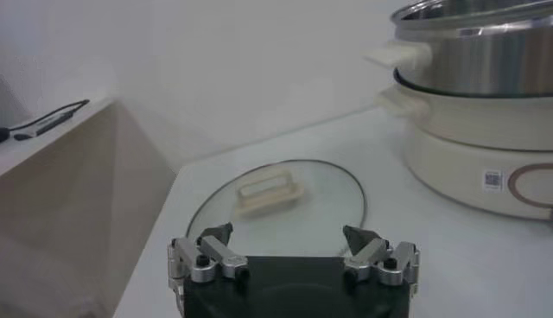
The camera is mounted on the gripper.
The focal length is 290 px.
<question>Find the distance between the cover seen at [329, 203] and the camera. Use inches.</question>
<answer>In this image, the depth of the cover seen at [329, 203] is roughly 16.7in.</answer>
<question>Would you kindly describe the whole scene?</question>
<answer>A two-fingered gripper is at the bottom of the view, facing a white surface against a pale wall. A round glass lid with a cream handle lies on the surface, and a cream cooker with a metal steamer pot stands at the right. A dark cable rests on a white ledge at the left.</answer>
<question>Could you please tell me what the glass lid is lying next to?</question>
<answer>The glass lid is lying on the white surface next to a stacked electric cooker.</answer>
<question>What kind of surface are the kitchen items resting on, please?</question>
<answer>A plain white tabletop or counter</answer>
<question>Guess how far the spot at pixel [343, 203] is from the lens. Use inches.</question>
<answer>The spot at pixel [343, 203] has a depth from the camera of 16.3in.</answer>
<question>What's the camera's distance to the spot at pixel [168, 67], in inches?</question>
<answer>Relative to the camera, the spot at pixel [168, 67] sits at a depth of 23.7in.</answer>
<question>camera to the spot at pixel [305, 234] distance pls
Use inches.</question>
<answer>The camera is separated from the spot at pixel [305, 234] by 15.1in.</answer>
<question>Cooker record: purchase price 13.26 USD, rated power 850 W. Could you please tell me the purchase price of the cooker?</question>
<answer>13.26 USD</answer>
